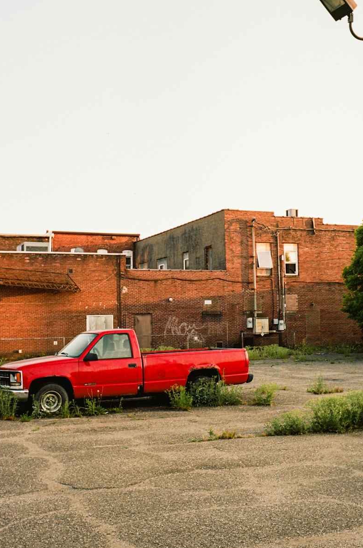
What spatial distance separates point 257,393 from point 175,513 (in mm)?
8821

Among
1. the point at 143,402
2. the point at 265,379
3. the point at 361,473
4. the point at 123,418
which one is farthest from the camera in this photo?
the point at 265,379

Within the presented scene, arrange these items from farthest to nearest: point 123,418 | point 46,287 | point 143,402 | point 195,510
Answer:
point 46,287 → point 143,402 → point 123,418 → point 195,510

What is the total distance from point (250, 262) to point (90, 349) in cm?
2460

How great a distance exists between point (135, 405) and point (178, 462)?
6.09 metres

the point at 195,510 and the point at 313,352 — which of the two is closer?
the point at 195,510

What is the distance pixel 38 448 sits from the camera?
9.38m

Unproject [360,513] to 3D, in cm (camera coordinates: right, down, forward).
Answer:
(171, 228, 597)

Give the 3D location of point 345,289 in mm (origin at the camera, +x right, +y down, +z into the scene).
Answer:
(10142, 948, 38716)

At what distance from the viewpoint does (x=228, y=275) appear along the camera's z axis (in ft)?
119

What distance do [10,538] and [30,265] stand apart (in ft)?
90.8

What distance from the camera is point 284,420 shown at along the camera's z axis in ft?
34.7

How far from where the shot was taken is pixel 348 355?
32.2 meters

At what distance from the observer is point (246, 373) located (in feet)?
46.9

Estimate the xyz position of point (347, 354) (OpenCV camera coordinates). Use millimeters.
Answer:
(8578, 4142, 32413)

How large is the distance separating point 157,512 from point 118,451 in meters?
2.99

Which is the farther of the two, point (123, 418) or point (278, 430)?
point (123, 418)

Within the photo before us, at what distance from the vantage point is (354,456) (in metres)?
8.40

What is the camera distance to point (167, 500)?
6.56 metres

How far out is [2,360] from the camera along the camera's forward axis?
2959 cm

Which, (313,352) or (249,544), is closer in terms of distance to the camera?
(249,544)

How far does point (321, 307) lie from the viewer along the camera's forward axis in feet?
125

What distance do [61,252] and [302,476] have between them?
2661cm
